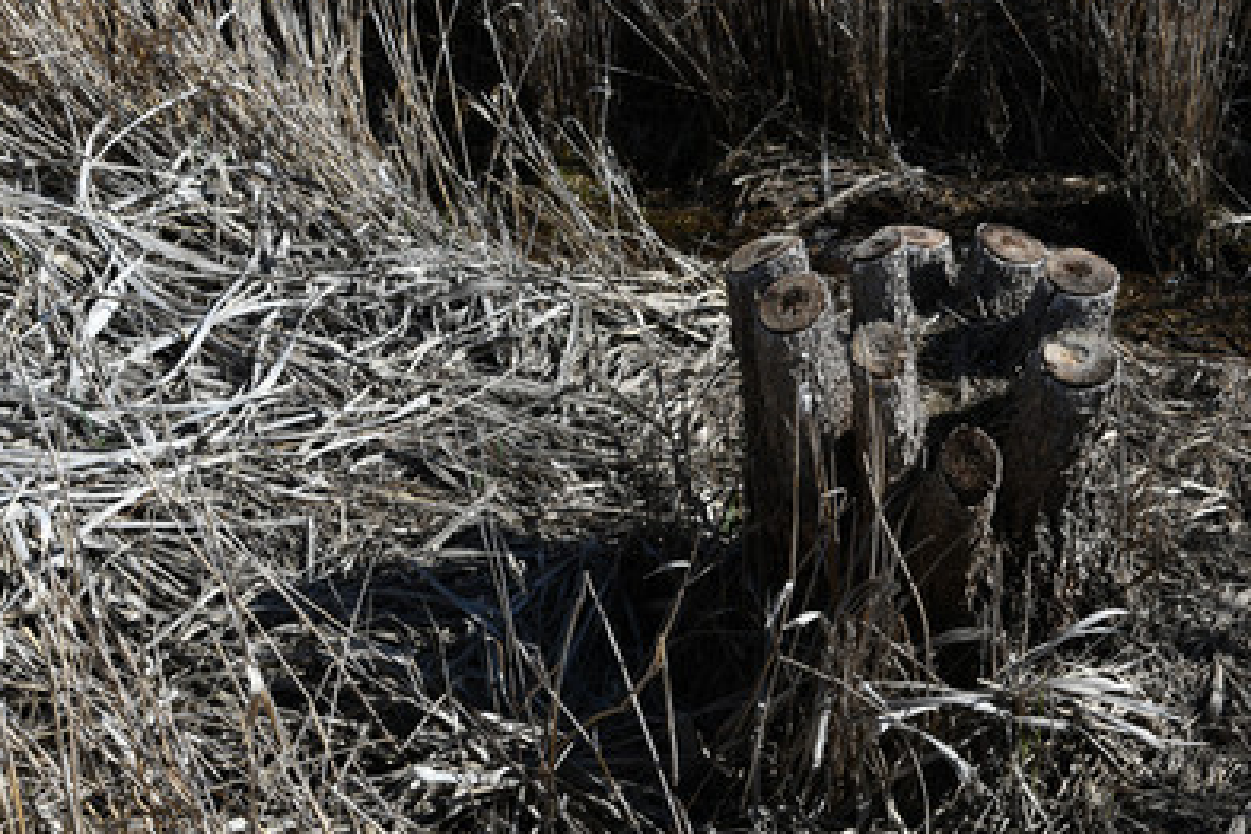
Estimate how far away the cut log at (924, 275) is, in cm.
216.6
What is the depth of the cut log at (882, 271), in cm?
198.7
